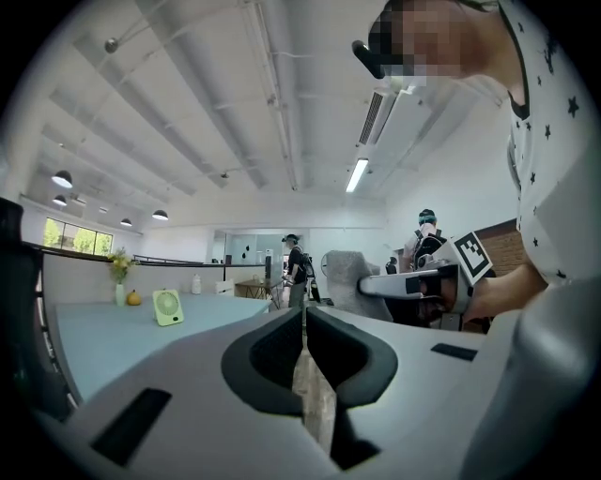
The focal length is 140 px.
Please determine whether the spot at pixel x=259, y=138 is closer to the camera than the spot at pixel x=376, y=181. Yep.
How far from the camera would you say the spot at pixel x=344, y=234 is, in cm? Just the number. 420
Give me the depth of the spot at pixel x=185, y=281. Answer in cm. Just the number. 107
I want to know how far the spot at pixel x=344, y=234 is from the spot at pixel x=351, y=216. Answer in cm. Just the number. 66
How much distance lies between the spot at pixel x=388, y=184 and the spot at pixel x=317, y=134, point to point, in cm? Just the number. 243
